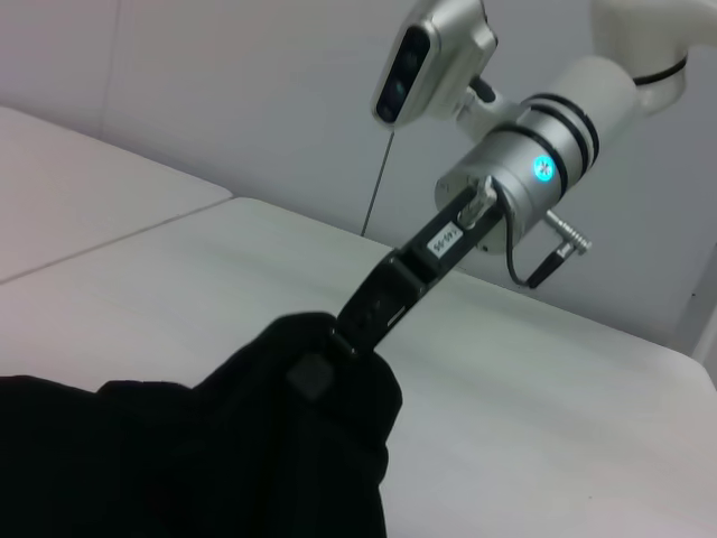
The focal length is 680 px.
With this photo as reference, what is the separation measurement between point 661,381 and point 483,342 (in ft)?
0.63

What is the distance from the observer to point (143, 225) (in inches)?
26.95

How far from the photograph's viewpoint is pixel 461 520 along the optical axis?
1.311 feet

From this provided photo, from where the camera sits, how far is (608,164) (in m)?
0.79

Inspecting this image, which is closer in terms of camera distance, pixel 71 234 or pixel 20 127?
pixel 71 234

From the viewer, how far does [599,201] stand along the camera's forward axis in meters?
0.80

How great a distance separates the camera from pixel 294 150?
876 mm

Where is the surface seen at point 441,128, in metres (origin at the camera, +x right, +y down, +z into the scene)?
(0.109, -0.174, 0.820)

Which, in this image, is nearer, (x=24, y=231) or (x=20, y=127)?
(x=24, y=231)

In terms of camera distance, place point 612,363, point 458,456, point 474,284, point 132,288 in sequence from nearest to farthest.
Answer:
1. point 458,456
2. point 132,288
3. point 612,363
4. point 474,284

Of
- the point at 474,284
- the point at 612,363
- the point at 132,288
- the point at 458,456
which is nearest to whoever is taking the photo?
the point at 458,456

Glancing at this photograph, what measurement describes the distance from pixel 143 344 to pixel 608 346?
1.641 feet

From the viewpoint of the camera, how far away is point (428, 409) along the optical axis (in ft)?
1.67

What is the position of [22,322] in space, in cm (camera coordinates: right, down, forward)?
(-22.0, 3.3, 46.4)

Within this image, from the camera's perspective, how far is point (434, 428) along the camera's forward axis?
0.48m

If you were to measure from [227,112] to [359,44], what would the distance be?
0.630ft

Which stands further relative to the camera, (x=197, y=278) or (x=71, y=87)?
(x=71, y=87)

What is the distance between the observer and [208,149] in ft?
2.97

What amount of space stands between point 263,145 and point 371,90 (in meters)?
0.16

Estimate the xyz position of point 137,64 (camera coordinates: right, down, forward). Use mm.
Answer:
(-277, -271, 892)

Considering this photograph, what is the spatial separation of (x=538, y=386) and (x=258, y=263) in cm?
28.9

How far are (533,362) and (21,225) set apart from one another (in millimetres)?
479

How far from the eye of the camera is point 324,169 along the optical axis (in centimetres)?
87.3
